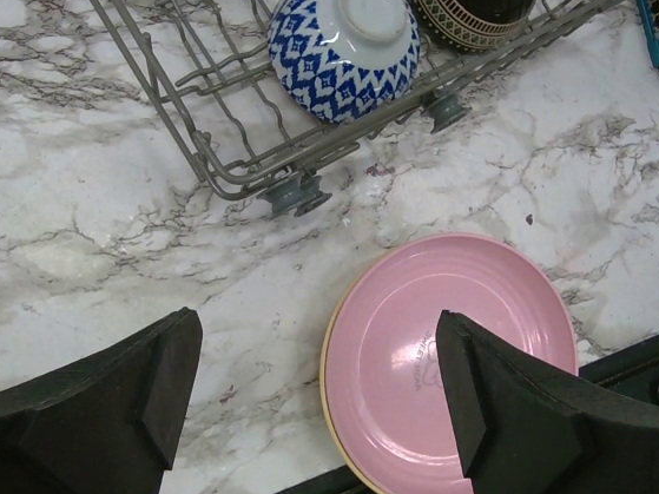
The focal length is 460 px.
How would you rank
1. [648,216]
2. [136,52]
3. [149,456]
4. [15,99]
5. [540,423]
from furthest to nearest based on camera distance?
[648,216] > [136,52] > [15,99] > [149,456] > [540,423]

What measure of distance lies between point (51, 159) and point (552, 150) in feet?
1.329

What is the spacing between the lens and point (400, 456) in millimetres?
328

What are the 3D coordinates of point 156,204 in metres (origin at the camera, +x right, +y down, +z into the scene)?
(-0.118, -0.029, 0.319)

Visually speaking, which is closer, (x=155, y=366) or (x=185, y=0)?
(x=155, y=366)

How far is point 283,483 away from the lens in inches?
12.59

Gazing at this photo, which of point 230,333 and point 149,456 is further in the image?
point 230,333

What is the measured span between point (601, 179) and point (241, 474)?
16.09 inches

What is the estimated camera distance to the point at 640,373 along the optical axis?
0.422 metres

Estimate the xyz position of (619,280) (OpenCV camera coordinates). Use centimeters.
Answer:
(27.5, 3.1, 42.7)

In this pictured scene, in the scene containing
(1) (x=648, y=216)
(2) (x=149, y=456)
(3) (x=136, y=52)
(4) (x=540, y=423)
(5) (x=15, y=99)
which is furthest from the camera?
(1) (x=648, y=216)

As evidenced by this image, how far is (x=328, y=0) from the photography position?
12.03 inches

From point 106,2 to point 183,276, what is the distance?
7.76 inches

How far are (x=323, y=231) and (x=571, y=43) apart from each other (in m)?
0.315

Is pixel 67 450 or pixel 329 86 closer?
pixel 67 450

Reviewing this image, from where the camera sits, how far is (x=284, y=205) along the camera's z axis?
241 millimetres

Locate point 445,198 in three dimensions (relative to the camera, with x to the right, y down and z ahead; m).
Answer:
(0.096, -0.040, 0.384)

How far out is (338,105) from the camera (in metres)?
0.327

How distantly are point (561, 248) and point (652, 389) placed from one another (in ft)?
0.539

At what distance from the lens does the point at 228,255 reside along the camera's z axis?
0.329 metres

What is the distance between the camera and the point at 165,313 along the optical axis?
0.312 meters

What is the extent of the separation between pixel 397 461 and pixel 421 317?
0.347 ft

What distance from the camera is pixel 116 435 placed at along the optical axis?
3.67 inches
